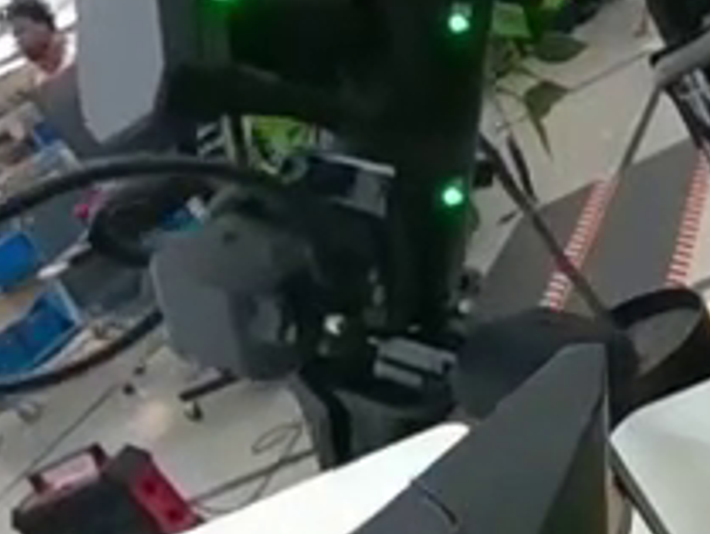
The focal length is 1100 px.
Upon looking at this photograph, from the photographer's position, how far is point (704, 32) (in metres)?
1.059

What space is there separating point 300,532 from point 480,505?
349 mm

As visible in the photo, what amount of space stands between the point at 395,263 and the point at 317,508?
9.9 cm

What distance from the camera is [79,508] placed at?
3.450 m

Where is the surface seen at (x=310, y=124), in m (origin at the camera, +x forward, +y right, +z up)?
(0.359, -0.012, 0.045)

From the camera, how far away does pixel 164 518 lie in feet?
11.126

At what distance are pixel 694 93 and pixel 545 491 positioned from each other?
104.2 centimetres

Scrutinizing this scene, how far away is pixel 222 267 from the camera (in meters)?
0.345

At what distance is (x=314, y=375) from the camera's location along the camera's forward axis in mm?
388

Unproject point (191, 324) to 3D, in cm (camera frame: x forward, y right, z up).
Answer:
(35.3, -4.6, -1.7)

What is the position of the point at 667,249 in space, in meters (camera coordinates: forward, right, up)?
(2.941, 0.857, 0.043)

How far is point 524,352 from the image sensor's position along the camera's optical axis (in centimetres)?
35.9

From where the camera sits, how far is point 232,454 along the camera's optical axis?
3669 millimetres

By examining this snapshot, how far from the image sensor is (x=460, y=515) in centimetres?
7.1

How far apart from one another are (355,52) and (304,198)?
0.163ft

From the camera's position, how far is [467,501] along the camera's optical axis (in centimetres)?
7.3
